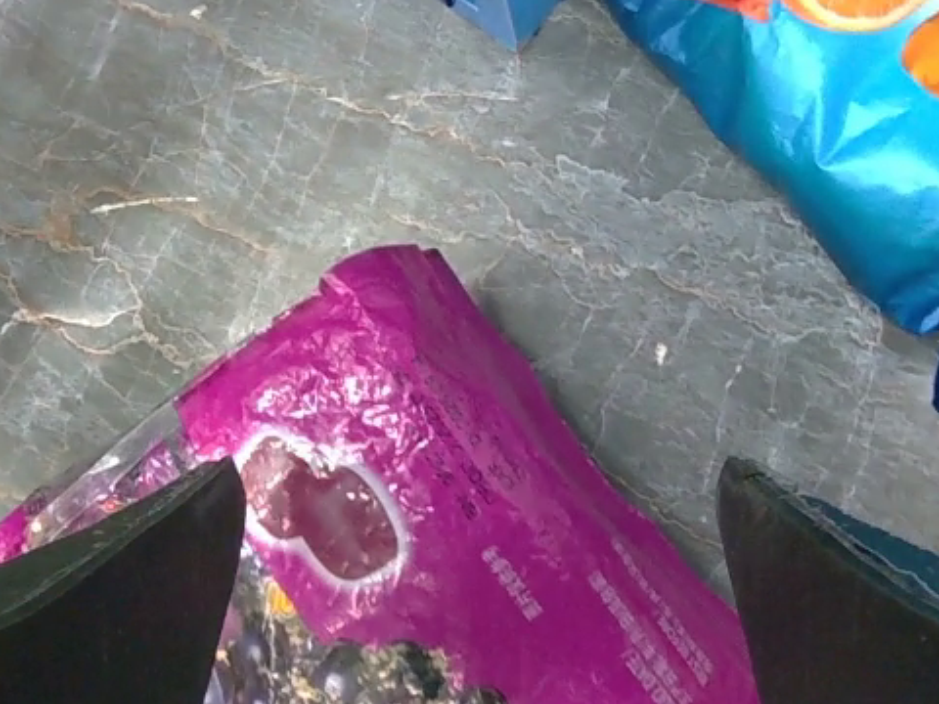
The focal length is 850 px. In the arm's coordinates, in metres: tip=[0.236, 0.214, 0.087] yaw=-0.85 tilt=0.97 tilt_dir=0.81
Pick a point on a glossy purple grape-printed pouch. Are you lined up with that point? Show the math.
Glossy purple grape-printed pouch: pixel (482, 691)
Going straight down, the gripper lands at: (487, 474)
Error right in the picture ≈ -0.002 m
Error up in the picture ≈ -0.042 m
Picture right, in the arm's axes = (cos(yaw), sin(yaw)) = (cos(-0.85), sin(-0.85)) = (0.660, -0.751)
Picture up, in the arm's axes = (-sin(yaw), cos(yaw)) = (0.751, 0.660)
Move = error right · picture right + error up · picture up = -0.002 · (0.660, -0.751) + (-0.042) · (0.751, 0.660) = (-0.033, -0.026) m
Goal = tip + move = (0.236, 0.214) + (-0.033, -0.026) = (0.203, 0.188) m
Length of the move = √((-0.033)² + (-0.026)²) = 0.042 m
Lined up (within 0.02 m)? 0.042 ≥ 0.02, so no
